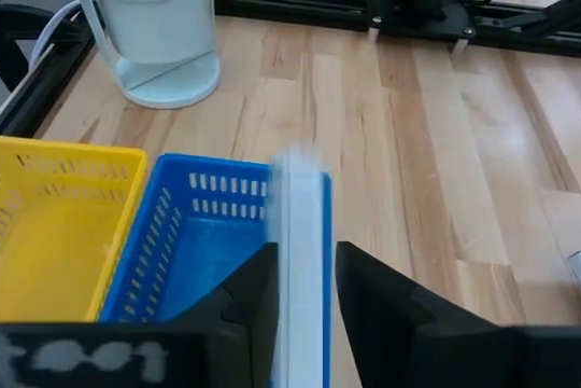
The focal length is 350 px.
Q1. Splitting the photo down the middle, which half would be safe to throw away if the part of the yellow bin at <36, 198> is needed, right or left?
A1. right

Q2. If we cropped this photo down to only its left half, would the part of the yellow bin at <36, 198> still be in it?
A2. yes

